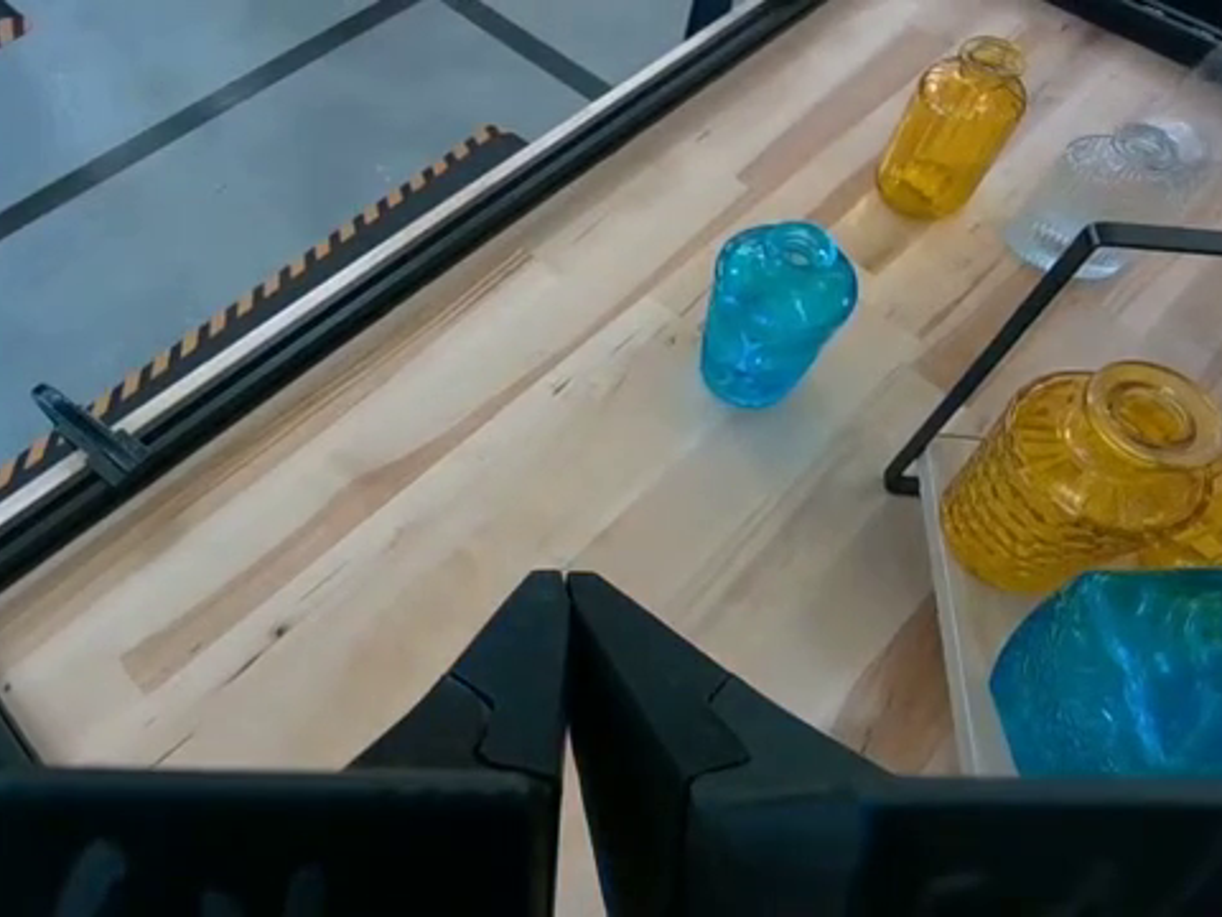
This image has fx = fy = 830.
Question: To line the amber vase at (1083, 480) up horizontally with the teal-blue vase at (782, 278) in the image, which way should it not slide, right or left?
Answer: right

Question: When pixel columns are numbered from the right, which object has the smaller column index, the teal-blue vase at (782, 278) or the amber vase at (1083, 480)?
Answer: the amber vase

Question: If the photo is trimmed a little at a time from the bottom, which of the amber vase at (1083, 480) or the teal-blue vase at (782, 278) gets cut off first?
Answer: the amber vase

